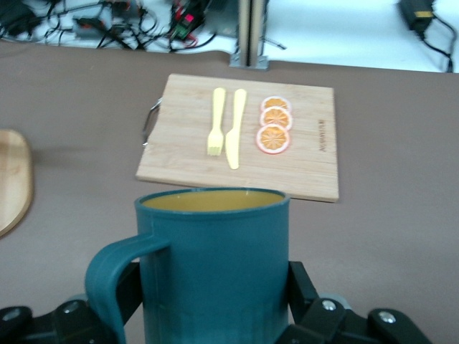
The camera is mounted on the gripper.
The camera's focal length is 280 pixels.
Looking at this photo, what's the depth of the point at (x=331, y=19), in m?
It's 0.69 meters away.
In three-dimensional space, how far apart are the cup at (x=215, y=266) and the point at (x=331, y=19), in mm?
About 763 millimeters.
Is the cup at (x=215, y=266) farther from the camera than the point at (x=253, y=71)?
No.
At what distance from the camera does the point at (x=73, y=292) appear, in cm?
The depth is 39 centimeters.
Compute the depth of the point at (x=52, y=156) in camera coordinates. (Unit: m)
0.50 meters or so.
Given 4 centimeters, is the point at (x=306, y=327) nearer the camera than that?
No.
